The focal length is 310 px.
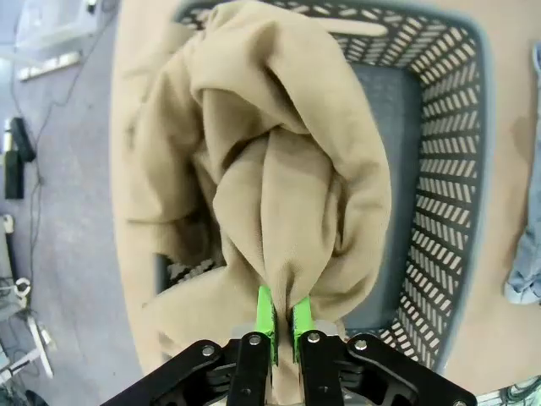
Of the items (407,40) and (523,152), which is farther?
(523,152)

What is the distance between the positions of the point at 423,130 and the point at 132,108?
314mm

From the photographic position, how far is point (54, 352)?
4.912 ft

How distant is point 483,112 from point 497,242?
0.675 feet

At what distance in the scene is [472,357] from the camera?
12.41 inches

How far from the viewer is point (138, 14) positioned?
299 millimetres

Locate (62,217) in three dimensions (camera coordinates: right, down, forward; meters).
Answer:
(-1.071, 0.073, 1.345)

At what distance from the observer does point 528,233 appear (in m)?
0.266

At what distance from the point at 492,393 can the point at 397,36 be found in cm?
51.5

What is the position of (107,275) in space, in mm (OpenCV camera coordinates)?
(-799, 353, 1349)

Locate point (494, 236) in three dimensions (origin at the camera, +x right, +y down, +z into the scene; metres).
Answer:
(0.261, 0.038, 0.290)

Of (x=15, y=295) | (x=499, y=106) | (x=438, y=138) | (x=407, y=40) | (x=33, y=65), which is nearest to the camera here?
(x=407, y=40)

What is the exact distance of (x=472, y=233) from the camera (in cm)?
18.0

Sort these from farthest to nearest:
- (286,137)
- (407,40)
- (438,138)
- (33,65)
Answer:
(33,65), (438,138), (407,40), (286,137)

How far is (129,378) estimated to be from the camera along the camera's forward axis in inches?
56.66

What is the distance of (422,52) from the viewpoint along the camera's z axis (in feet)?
0.722

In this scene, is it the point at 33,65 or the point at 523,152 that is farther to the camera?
the point at 33,65

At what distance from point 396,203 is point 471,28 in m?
0.187

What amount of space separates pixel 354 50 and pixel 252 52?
0.163 m

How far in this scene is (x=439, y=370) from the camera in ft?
0.630

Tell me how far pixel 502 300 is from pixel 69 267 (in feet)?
5.747

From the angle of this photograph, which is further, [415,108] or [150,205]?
[415,108]

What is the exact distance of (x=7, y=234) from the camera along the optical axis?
1.418 m
